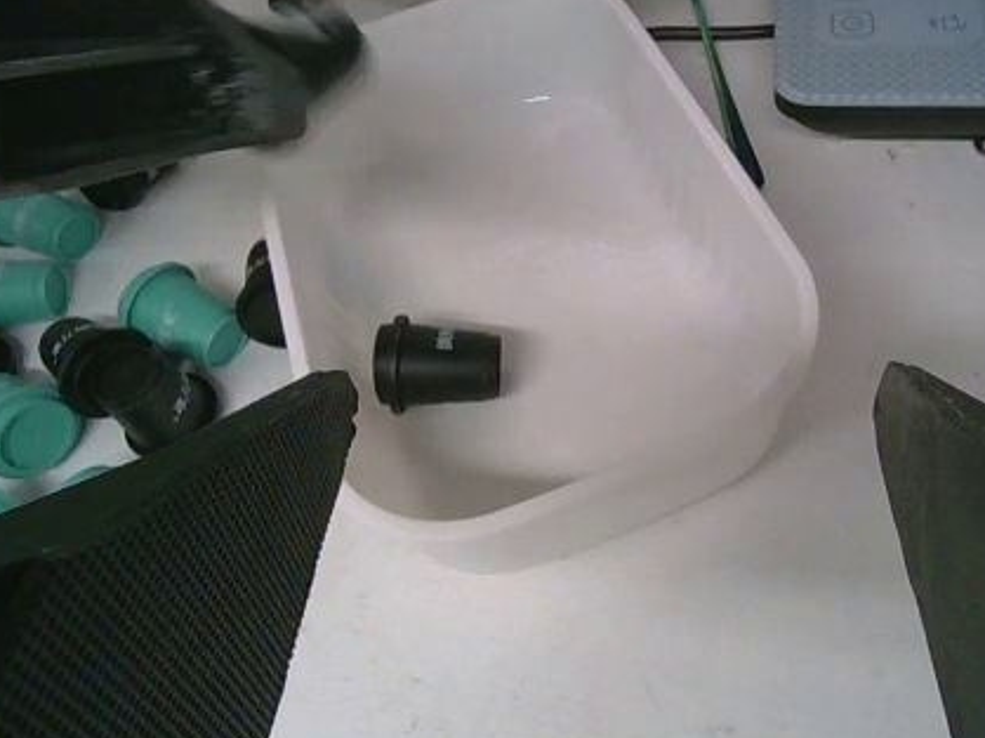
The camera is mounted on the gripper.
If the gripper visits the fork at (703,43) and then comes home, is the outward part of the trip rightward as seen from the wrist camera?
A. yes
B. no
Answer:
A. yes
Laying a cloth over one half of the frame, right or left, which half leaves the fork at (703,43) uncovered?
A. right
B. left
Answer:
B. left
